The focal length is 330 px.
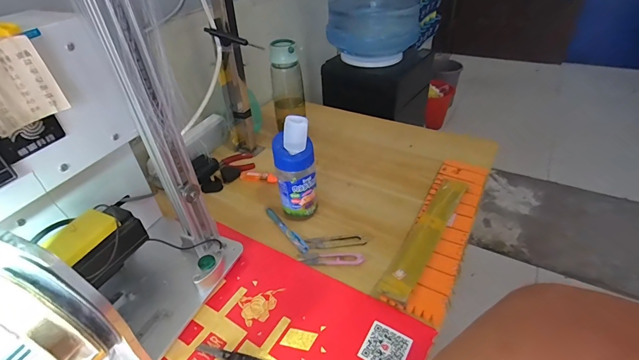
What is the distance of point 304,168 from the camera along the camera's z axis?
518 millimetres

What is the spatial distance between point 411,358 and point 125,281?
401mm

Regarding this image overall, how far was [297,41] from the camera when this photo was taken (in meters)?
1.029

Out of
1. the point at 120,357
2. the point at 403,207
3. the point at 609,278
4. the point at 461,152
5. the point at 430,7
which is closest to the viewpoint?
the point at 120,357

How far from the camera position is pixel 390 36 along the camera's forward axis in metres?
0.920

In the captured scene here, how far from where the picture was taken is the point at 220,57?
620 millimetres

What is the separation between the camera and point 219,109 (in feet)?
2.570

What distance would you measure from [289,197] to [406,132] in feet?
1.213

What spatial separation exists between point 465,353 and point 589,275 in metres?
1.301

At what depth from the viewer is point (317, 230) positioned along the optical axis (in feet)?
1.871

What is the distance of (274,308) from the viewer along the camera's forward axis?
0.455m

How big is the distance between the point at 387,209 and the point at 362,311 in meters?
0.195

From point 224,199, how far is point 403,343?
1.312 ft

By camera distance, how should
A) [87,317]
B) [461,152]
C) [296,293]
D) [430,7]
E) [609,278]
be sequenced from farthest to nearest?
[430,7] → [609,278] → [461,152] → [296,293] → [87,317]

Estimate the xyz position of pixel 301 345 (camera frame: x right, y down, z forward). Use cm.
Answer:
(-2.3, 20.6, 41.6)

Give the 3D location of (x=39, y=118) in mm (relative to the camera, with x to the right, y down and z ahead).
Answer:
(-286, -63, 340)

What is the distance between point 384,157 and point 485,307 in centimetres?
82.0

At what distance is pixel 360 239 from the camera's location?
1.777 ft

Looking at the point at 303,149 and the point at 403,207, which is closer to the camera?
the point at 303,149

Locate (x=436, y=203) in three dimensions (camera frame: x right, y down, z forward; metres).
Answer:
(0.202, 0.040, 0.574)

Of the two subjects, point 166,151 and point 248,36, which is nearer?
point 166,151

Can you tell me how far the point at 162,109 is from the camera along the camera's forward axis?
1.238 ft

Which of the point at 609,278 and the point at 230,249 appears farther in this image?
the point at 609,278
